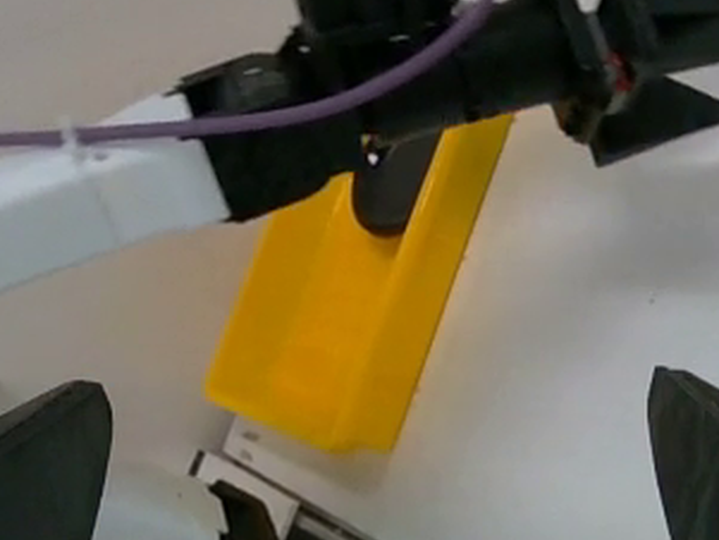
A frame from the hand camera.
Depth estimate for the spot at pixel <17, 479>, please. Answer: 11.7 cm
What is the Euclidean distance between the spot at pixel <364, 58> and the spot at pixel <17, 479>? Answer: 36.5 cm
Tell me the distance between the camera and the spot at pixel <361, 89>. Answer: 44.5 cm
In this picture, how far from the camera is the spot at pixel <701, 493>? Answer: 12.2 cm
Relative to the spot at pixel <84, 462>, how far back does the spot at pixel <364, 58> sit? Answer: 31.7 cm
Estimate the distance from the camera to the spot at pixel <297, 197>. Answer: 46.8 cm
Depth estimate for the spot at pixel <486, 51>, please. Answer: 46.4 cm
